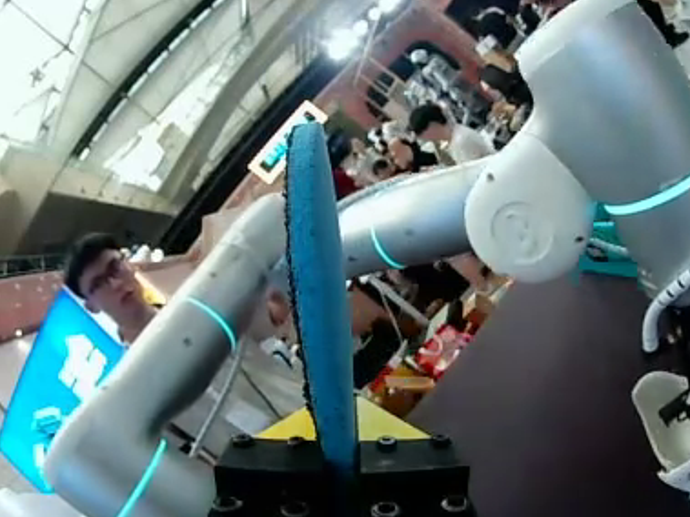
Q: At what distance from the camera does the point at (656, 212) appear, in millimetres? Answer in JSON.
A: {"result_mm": 157}
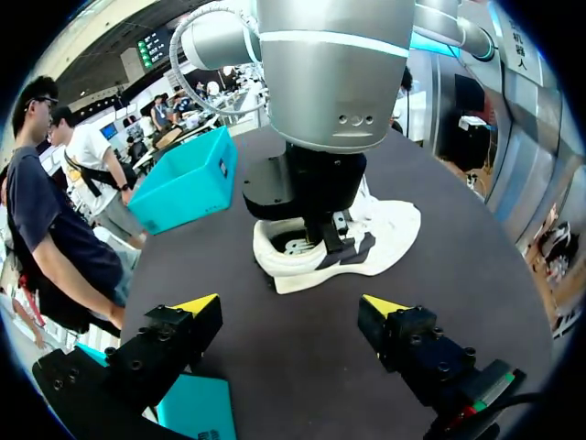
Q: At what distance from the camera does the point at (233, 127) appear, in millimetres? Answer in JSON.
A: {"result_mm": 2267}
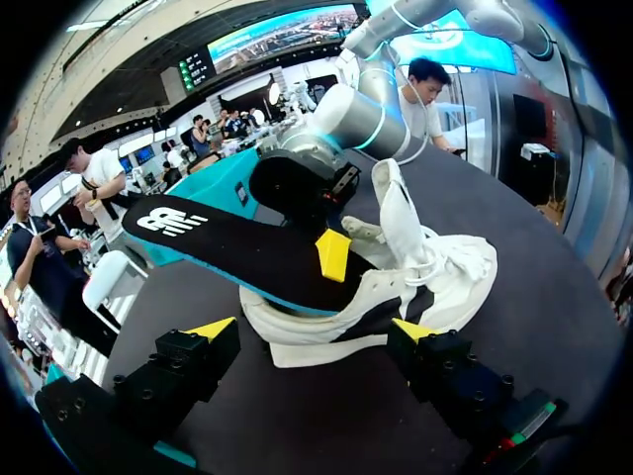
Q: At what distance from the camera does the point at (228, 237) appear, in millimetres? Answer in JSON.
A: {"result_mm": 140}
